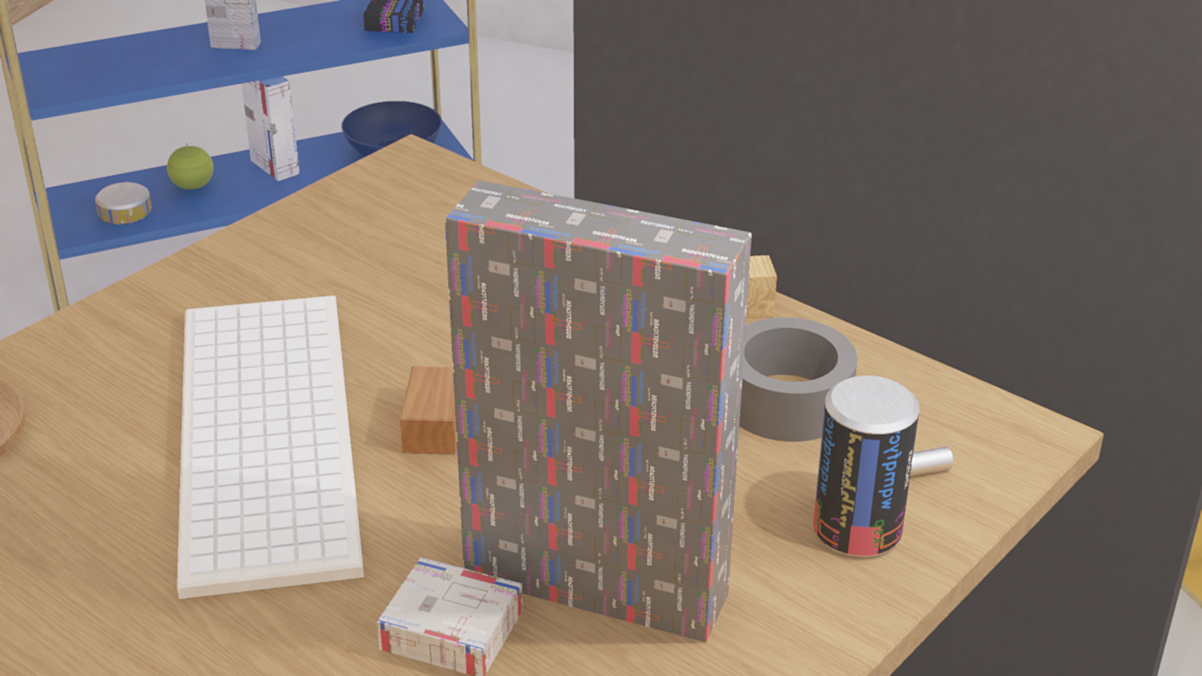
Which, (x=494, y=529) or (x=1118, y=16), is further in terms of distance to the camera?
(x=1118, y=16)

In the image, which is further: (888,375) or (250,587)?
(888,375)

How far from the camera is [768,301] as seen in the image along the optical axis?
1506mm

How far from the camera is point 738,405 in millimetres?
1123

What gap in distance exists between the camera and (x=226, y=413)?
136.8 cm

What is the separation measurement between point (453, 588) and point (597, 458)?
0.490 ft

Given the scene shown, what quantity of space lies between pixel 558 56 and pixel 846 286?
2148 millimetres

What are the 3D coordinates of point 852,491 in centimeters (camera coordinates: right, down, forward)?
(17.9, 10.9, 122.0)

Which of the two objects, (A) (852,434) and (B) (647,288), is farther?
(A) (852,434)

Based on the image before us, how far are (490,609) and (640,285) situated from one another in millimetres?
272

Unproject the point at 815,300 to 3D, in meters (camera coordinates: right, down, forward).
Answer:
(0.237, -0.041, 1.902)

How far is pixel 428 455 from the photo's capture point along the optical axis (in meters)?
1.354

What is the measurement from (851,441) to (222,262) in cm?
66.7

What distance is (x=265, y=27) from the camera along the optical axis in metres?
2.810

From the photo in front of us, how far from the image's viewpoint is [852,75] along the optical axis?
1.733 m

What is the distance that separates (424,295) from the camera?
1.542 metres

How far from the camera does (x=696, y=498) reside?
111.6 cm
